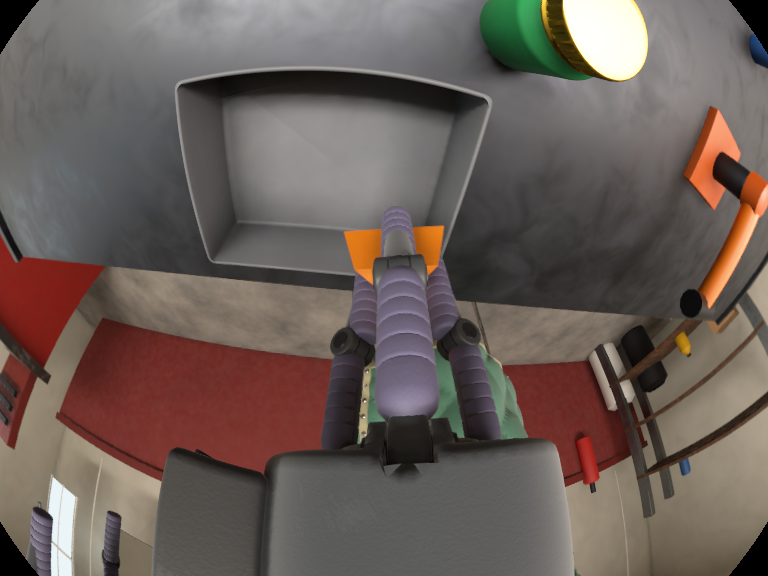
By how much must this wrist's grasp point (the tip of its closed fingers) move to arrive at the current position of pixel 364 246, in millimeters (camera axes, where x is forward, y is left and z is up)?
(-7, 17, 8)

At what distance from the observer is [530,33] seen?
0.246 feet

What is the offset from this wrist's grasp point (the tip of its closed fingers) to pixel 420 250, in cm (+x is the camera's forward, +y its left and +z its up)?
(-1.2, -0.9, 0.6)

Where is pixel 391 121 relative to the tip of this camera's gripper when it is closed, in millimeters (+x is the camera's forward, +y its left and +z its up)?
(36, 2, 107)

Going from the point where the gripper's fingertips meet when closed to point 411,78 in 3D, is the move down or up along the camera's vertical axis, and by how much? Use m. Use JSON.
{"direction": "up", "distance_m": 0.091}

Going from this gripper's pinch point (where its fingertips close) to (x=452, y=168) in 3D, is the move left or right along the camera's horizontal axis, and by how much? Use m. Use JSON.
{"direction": "right", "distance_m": 0.039}

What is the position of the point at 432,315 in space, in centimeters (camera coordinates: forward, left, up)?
(11.5, -2.1, -1.2)

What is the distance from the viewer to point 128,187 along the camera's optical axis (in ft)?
0.593

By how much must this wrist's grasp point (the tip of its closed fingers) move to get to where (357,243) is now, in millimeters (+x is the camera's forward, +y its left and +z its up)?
(-6, 20, 10)

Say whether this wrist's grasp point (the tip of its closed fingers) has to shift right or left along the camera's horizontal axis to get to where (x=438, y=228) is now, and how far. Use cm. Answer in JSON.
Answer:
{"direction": "right", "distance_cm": 1.9}

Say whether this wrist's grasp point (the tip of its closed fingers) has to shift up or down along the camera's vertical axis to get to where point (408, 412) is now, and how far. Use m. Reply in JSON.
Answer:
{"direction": "down", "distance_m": 0.035}

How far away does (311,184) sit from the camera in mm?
203

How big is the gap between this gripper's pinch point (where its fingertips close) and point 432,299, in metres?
0.025

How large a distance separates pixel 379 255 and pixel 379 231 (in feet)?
0.055

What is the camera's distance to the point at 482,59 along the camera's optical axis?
13.3cm

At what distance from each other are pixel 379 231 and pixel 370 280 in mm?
27

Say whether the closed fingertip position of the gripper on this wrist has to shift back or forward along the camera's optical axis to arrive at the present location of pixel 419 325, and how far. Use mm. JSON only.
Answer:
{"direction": "back", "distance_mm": 70}

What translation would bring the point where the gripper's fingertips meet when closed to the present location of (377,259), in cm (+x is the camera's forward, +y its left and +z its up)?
(-4.8, 1.0, -0.2)

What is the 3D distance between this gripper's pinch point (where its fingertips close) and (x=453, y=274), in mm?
164

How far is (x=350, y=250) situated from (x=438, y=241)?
41 millimetres
